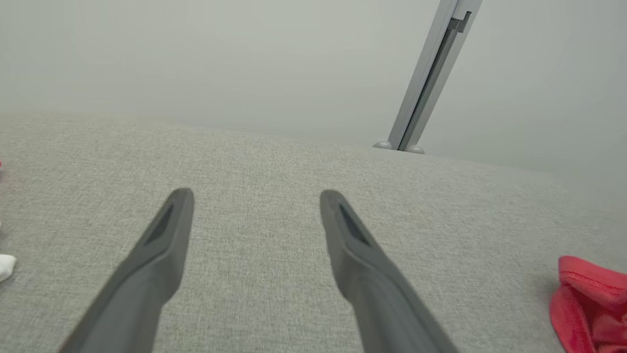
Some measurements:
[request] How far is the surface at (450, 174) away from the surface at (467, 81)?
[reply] 367 millimeters
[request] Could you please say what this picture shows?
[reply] Two grey gripper fingers reach over a grey textured surface, with a piece of red fabric at the right, a metal post at the back, and a bit of something white at the left edge.
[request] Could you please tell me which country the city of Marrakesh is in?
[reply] Morocco
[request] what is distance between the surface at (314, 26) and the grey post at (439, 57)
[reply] 245 millimeters
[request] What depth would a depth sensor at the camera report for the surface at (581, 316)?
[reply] 212 millimeters
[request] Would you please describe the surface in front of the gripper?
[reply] It is a flat surface with a grey, woven-looking texture.
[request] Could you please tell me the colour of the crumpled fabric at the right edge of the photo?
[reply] The crumpled fabric is red.
